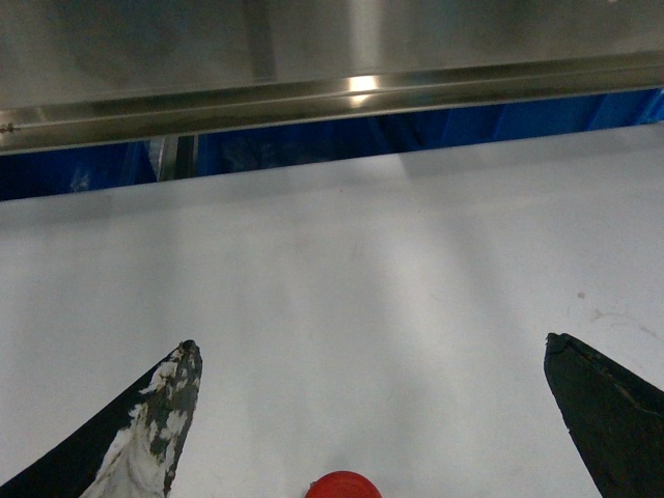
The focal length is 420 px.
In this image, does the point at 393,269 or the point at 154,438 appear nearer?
the point at 154,438

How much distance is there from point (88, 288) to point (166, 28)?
18.8 centimetres

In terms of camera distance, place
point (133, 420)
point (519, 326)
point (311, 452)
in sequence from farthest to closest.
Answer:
point (519, 326), point (311, 452), point (133, 420)

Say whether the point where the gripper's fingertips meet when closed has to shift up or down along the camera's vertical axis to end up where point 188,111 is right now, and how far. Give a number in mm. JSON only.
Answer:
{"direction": "up", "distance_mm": 117}

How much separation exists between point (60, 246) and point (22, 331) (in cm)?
6.9

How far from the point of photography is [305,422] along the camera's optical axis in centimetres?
26.0

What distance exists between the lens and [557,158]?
0.401 m

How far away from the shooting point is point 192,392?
93mm

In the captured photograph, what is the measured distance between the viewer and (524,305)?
1.029ft

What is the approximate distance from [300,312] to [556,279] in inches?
7.92

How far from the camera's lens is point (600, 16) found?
27.9 centimetres

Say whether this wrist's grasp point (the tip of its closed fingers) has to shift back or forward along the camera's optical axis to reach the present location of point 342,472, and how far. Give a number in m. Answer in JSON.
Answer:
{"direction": "forward", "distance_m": 0.089}

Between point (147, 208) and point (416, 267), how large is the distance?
223 mm

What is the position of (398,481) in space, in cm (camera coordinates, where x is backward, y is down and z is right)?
(-24.5, 13.2, 3.4)

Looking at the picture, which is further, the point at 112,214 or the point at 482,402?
the point at 112,214

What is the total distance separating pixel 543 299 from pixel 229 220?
25.2 centimetres

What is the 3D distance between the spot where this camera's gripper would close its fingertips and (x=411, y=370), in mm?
193

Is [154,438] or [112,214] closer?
[154,438]

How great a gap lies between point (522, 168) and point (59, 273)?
1.303 ft

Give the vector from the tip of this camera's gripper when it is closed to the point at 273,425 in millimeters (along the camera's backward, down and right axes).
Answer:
(-158, 81, -51)

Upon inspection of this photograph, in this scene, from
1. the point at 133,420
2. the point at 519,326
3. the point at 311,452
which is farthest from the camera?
the point at 519,326

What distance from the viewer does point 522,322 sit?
30.6cm

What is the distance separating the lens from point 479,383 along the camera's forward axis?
280mm

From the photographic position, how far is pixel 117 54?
0.231 metres

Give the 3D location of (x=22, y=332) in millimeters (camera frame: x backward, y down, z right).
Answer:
(-283, 51, -217)

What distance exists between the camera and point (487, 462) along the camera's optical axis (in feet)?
0.830

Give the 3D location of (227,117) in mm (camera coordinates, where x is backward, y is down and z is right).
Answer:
(-278, -93, -76)
